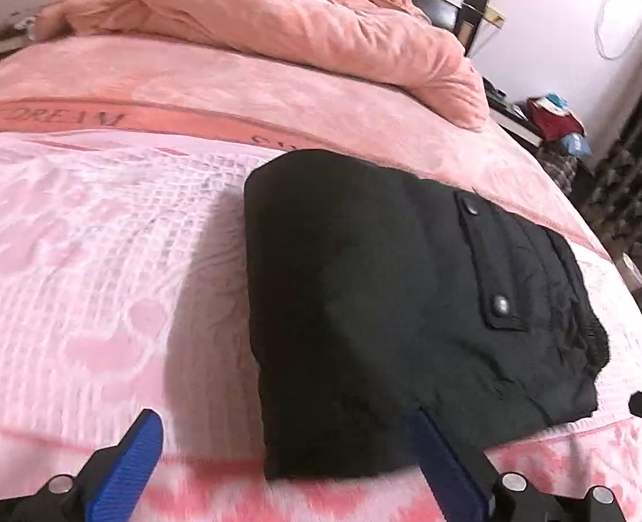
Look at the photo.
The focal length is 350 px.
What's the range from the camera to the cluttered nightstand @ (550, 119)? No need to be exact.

1750mm.

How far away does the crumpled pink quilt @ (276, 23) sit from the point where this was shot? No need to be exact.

756mm.

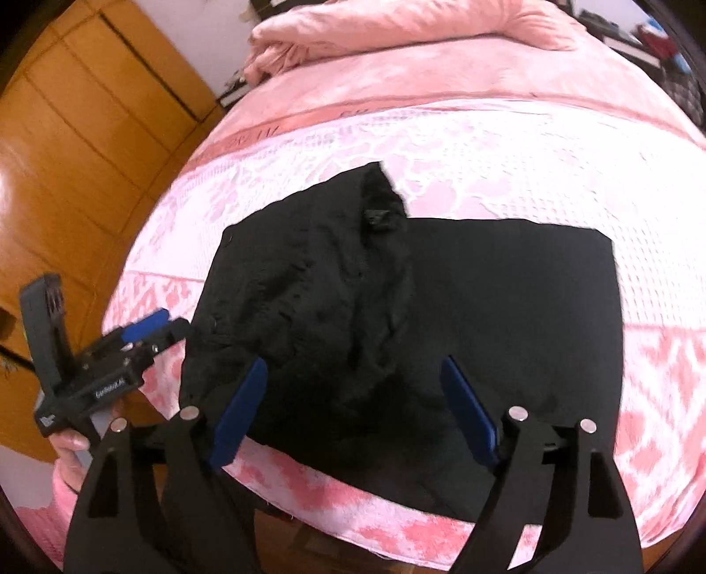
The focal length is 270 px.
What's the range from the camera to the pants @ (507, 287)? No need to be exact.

176mm.

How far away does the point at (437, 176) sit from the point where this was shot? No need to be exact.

300mm.

